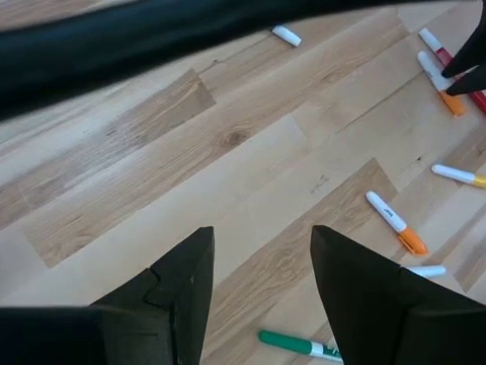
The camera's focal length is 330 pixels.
Prompt: If the orange-capped white marker at (408, 236) were knocked directly away from the green marker at (309, 348), would it slide toward the left or right edge of the picture?
Response: right

Prompt: If a robot misplaced the orange-capped white marker at (408, 236) onto the green marker at (309, 348)'s location, which direction in the image fixes it, left or right?
Response: right

